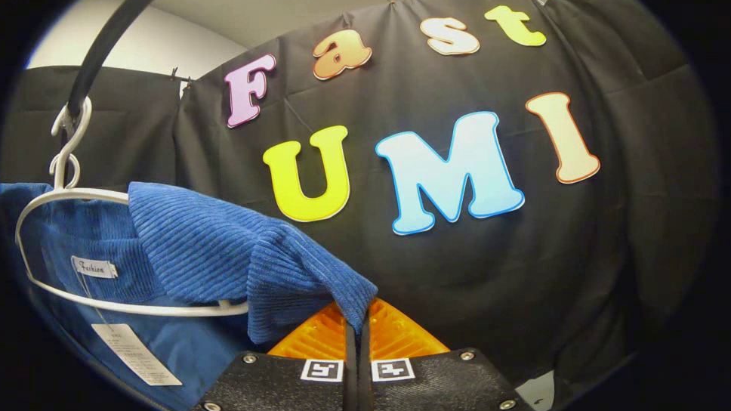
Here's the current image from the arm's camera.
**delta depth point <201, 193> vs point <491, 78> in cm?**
30.1 cm

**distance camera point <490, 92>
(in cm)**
55.5 cm

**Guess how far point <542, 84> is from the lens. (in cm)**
49.6 cm

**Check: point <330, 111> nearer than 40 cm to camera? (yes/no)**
no

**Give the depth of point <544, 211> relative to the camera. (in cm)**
51.1 cm

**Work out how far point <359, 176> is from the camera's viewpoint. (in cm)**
68.2 cm

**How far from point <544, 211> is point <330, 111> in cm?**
72.5 cm

